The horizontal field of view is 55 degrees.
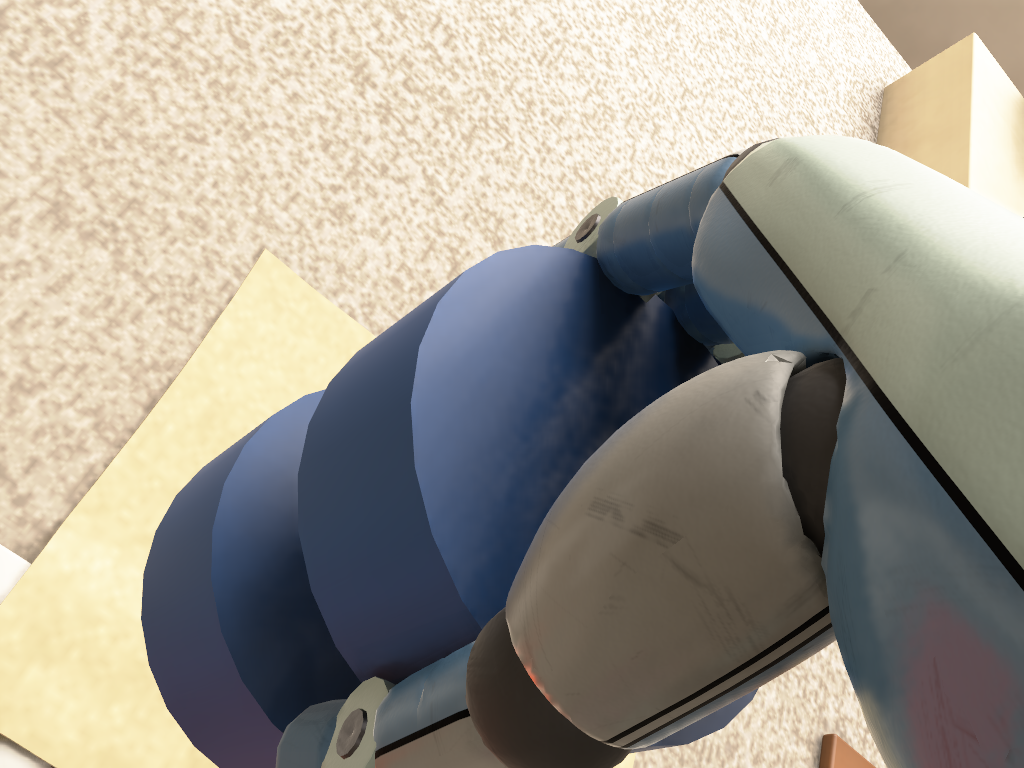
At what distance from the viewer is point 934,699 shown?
6.0cm

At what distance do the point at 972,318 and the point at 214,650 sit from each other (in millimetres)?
119

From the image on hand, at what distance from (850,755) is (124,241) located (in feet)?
1.265

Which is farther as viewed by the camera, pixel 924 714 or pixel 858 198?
pixel 858 198

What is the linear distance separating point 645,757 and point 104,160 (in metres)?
0.298

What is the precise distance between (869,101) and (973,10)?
105.4 cm

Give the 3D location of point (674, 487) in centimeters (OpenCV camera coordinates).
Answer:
(1.3, 0.8, 7.9)

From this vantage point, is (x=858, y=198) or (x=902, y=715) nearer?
(x=902, y=715)

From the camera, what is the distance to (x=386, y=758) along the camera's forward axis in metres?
0.107

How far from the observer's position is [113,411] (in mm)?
296

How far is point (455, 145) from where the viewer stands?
44.1 cm

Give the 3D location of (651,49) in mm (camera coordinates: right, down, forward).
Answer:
(84, -202, 587)

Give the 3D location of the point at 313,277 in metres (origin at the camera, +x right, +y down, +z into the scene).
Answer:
(-0.074, -0.040, 0.363)

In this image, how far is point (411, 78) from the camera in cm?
43.8

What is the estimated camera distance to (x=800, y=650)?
80 millimetres

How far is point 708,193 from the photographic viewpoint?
0.400 ft

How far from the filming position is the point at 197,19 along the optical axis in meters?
0.371

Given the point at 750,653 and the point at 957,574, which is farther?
the point at 750,653

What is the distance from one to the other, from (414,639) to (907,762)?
0.063 metres

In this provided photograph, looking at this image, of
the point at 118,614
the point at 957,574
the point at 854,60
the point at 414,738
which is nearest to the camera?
the point at 957,574

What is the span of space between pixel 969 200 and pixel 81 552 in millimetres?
254

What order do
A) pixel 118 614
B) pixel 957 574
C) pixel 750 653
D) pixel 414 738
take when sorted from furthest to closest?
pixel 118 614 > pixel 414 738 > pixel 750 653 > pixel 957 574

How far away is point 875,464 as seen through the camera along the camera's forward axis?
0.217 feet
